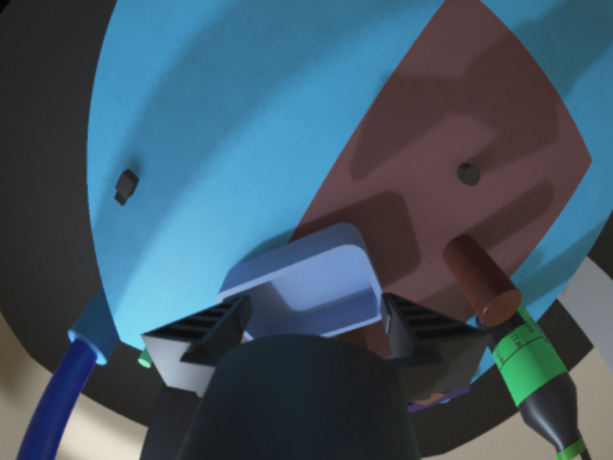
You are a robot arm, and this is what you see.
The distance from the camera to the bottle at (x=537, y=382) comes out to 12.3 cm.
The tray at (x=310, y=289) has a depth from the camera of 21.7 cm.
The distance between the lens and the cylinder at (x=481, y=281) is 14.2 cm.
